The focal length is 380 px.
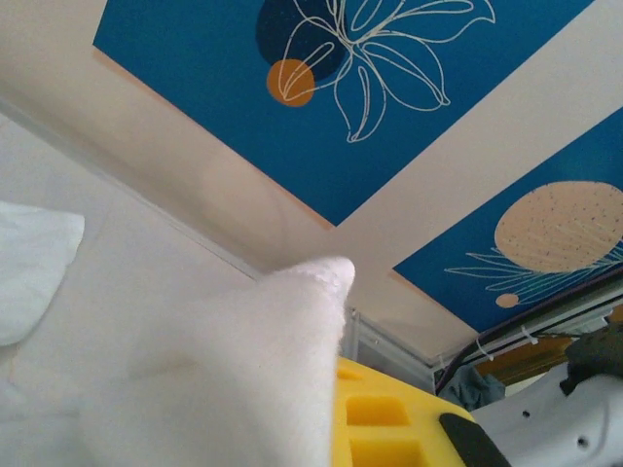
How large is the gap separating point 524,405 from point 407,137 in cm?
33.0

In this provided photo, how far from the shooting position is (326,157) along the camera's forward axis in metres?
0.53

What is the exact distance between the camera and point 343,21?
42.6cm

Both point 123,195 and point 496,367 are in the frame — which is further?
point 496,367

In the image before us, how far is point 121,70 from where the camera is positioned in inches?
19.72

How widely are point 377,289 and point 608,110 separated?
409mm

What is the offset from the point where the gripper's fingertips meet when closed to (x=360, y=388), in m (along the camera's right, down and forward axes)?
(0.008, -0.005, -0.020)

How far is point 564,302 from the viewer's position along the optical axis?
1.987 ft

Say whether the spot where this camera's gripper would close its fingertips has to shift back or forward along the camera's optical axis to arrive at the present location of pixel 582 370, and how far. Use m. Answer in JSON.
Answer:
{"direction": "forward", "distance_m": 0.176}

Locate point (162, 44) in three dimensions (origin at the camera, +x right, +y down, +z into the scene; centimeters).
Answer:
(-18.7, -23.5, 47.2)

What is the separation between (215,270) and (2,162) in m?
0.29

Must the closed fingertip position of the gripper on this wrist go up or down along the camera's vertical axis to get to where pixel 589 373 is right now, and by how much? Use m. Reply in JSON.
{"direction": "down", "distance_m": 0.062}

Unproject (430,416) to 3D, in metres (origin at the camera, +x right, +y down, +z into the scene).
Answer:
(0.020, 0.031, 0.063)

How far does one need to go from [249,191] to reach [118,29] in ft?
0.87

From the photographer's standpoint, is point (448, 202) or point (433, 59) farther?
point (448, 202)

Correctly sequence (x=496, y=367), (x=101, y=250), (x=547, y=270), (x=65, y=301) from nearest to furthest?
(x=65, y=301), (x=101, y=250), (x=547, y=270), (x=496, y=367)

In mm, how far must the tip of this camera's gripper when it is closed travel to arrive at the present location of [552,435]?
221

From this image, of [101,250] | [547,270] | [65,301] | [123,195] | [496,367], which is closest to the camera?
[65,301]

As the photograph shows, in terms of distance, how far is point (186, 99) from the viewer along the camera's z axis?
20.14 inches

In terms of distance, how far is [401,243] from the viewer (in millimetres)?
605

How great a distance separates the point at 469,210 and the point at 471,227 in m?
0.03

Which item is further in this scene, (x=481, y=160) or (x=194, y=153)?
(x=194, y=153)

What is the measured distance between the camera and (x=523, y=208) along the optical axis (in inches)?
21.07

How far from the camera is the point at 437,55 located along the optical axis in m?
0.43

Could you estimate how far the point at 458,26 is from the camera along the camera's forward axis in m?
0.41

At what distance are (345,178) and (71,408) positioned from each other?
0.41 metres

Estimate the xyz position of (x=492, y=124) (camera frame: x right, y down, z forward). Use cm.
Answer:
(22.2, -13.5, 47.0)
